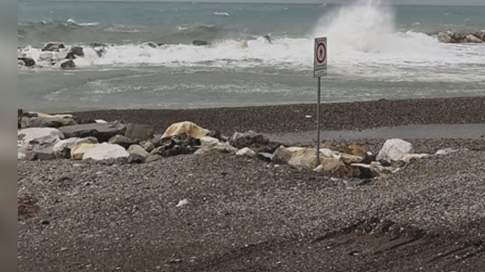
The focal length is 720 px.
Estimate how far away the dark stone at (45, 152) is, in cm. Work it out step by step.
Endpoints: (32, 153), (53, 153)
Physical span ≈ 31.8 cm
Span in pixels = 53 − 32 = 21 px
Depth = focal length × physical span ÷ span in pixels = 720 × 31.8 ÷ 21 = 1090.3 cm
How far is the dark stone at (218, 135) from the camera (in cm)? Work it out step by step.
Endpoints: (208, 131), (228, 139)
Physical span ≈ 35.2 cm
Span in pixels = √((228 − 208)² + (139 − 131)²) = 22 px
Depth = focal length × physical span ÷ span in pixels = 720 × 35.2 ÷ 22 = 1152.0 cm
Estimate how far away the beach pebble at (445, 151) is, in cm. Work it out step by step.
Endpoints: (434, 155), (457, 149)
Physical span ≈ 35.7 cm
Span in pixels = √((457 − 434)² + (155 − 149)²) = 24 px
Depth = focal length × physical span ÷ span in pixels = 720 × 35.7 ÷ 24 = 1071.0 cm
